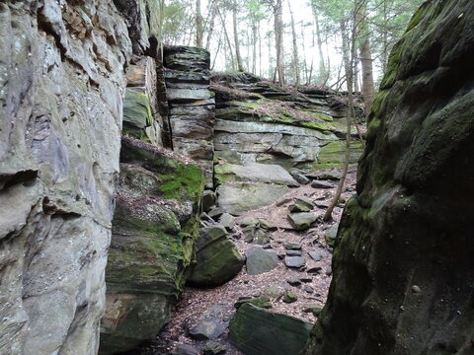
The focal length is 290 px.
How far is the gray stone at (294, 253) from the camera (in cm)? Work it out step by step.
Edges: (285, 253), (301, 253)
True span ≈ 41.4 cm
Span in the image = 301 − 285 = 16 px
Distance = focal length × true span ÷ span in the image = 290 × 41.4 ÷ 16 = 750.4 cm
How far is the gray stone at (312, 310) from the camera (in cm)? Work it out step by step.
Edges: (304, 306), (320, 312)
True span ≈ 32.6 cm
Span in the image = √((320 − 304)² + (312 − 306)²) = 17 px
Distance = focal length × true span ÷ span in the image = 290 × 32.6 ÷ 17 = 556.1 cm
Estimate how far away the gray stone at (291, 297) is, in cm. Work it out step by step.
Edges: (282, 297), (297, 297)
True span ≈ 29.6 cm
Span in the image = 297 − 282 = 15 px
Distance = focal length × true span ÷ span in the image = 290 × 29.6 ÷ 15 = 572.3 cm
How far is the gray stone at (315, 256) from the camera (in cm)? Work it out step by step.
Edges: (307, 253), (322, 258)
True span ≈ 38.5 cm
Span in the image = √((322 − 307)² + (258 − 253)²) = 16 px
Distance = focal length × true span ÷ span in the image = 290 × 38.5 ÷ 16 = 697.8 cm
